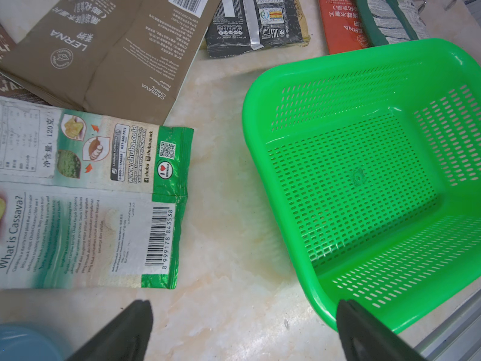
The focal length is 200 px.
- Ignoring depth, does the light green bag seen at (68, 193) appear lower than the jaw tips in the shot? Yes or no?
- No
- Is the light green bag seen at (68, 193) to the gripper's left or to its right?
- Left
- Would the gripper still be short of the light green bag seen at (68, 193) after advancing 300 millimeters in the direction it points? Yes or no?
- No
